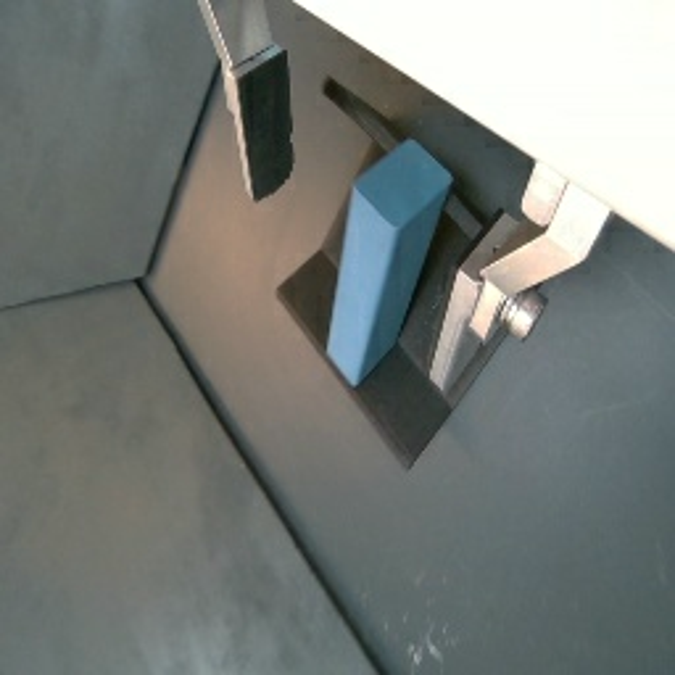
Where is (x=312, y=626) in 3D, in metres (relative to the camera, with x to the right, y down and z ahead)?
(-0.013, 0.158, 0.299)

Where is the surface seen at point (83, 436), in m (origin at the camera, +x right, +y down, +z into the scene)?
(-0.208, 0.063, 0.344)

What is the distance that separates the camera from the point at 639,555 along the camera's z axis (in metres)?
0.21

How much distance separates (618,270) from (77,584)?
0.39 m

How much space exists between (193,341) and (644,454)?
0.33 m

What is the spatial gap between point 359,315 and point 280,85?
0.297ft

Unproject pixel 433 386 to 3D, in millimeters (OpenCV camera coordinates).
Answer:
(64, 23, 253)

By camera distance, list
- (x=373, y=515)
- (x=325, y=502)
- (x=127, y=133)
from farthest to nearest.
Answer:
(x=127, y=133), (x=325, y=502), (x=373, y=515)

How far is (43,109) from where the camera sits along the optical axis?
0.32 metres

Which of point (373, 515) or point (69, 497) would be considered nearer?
point (373, 515)

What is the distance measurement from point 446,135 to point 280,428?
0.20 metres

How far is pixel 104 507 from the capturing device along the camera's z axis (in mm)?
325

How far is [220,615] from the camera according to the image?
0.30m

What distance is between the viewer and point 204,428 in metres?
0.35

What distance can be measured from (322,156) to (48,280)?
0.28 m

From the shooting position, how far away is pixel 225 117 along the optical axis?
0.33m

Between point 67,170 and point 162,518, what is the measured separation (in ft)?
0.76

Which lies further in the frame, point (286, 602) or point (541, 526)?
point (286, 602)

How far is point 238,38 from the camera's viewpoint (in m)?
0.14

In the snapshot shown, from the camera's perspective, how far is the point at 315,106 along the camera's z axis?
28.4cm

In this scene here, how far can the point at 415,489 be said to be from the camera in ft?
0.90

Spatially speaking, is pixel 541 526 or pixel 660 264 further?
pixel 541 526

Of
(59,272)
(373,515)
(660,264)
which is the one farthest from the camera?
(59,272)
